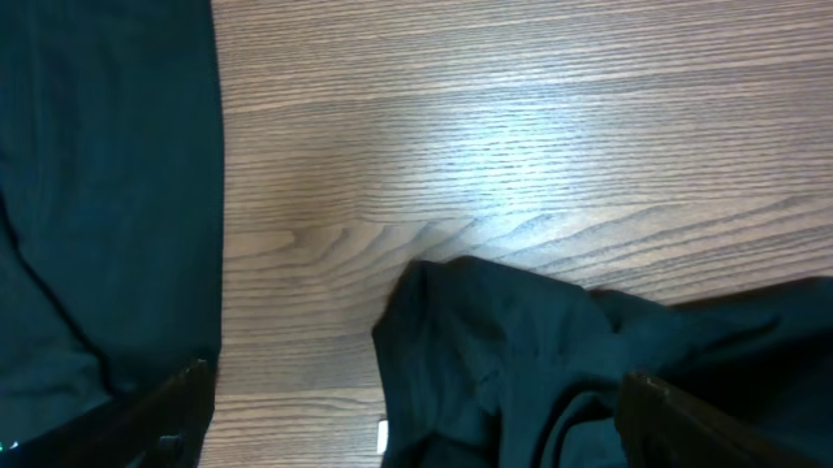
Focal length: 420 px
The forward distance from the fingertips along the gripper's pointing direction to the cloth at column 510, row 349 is 16.4 cm.
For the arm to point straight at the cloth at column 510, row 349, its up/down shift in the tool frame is 13.4 cm down.
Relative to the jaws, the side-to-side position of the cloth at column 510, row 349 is 6.7 cm to the right.
